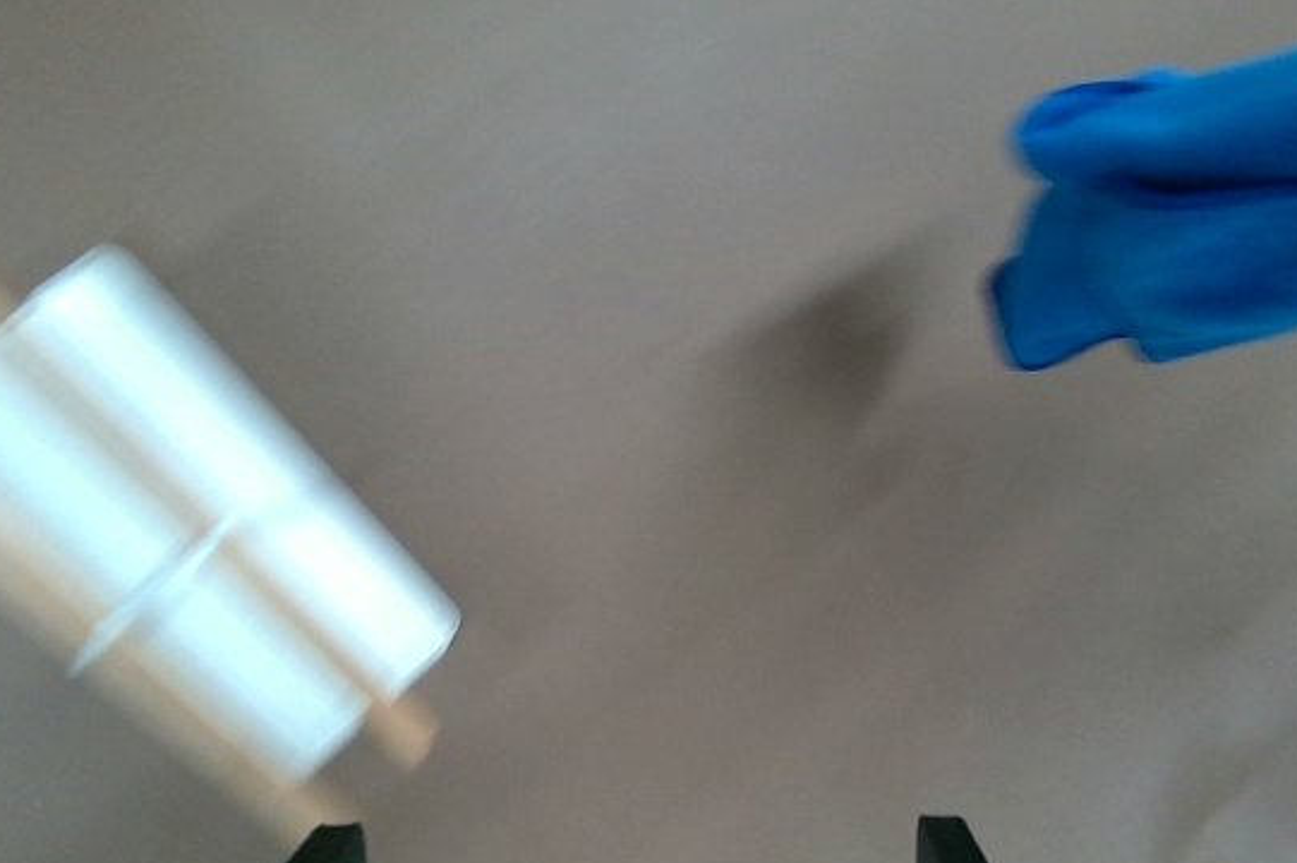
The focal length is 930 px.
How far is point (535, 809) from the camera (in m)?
0.506
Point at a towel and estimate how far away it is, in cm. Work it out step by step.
Pixel: (1276, 195)
Opposite edges: (1210, 72), (1266, 337)
Size in the image = √((1266 - 1210)² + (337 - 72)²) = 271 px
True size ≈ 9.7 cm
Depth = focal length · true size / size in the image = 930 · 9.7 / 271 = 33.3 cm
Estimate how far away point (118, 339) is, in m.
0.404
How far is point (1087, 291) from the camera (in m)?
0.388
